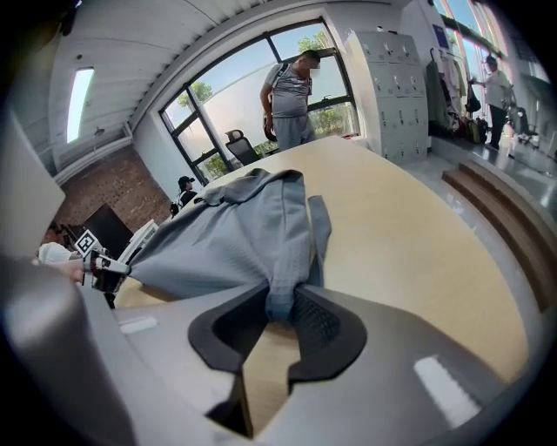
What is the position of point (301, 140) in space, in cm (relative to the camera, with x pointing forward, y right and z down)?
(132.6, 20.6, -88.8)

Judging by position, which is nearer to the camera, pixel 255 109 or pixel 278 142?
pixel 278 142

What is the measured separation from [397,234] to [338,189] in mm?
147

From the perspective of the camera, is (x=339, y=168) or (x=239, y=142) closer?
(x=339, y=168)

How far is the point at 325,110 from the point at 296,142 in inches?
48.47

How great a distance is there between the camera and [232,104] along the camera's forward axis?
5.786 ft

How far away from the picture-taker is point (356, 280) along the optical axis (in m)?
0.122

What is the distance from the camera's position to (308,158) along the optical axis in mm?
473

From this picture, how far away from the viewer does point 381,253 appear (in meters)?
0.129

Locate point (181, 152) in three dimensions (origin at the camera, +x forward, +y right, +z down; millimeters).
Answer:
(2266, -2237, -1501)

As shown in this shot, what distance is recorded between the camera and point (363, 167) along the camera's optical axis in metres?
0.277

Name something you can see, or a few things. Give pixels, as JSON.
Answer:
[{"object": "person", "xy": [291, 95]}, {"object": "shirt", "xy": [234, 239]}]

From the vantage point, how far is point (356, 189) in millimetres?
231

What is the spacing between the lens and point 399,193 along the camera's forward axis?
176 millimetres

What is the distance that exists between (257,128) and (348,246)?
2.592 m

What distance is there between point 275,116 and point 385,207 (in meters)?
1.478

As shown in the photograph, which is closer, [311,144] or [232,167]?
[311,144]

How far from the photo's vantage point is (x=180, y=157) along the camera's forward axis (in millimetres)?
2282
